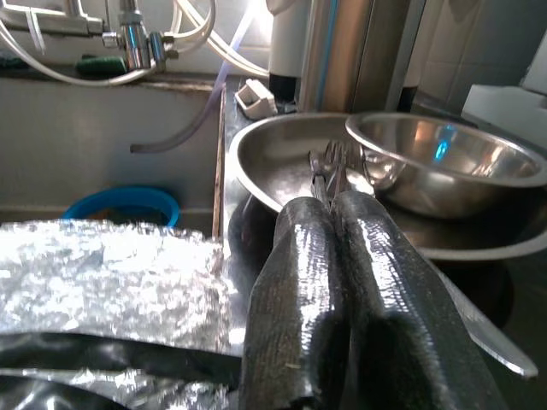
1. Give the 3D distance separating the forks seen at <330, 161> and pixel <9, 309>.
0.199 m
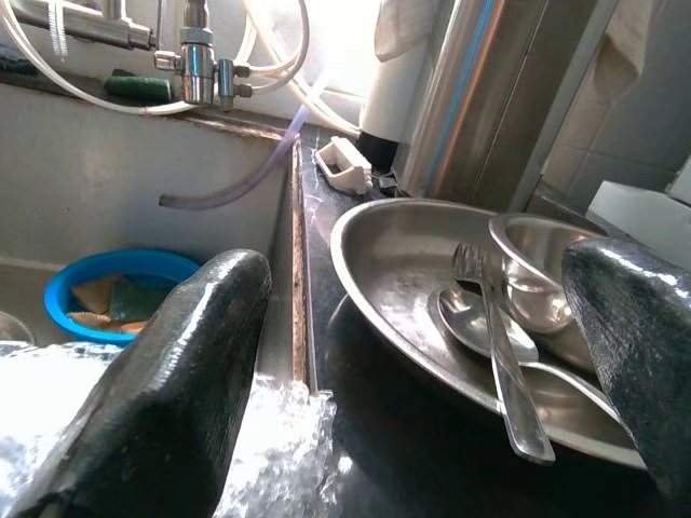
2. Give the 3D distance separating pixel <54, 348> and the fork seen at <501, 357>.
0.134 m
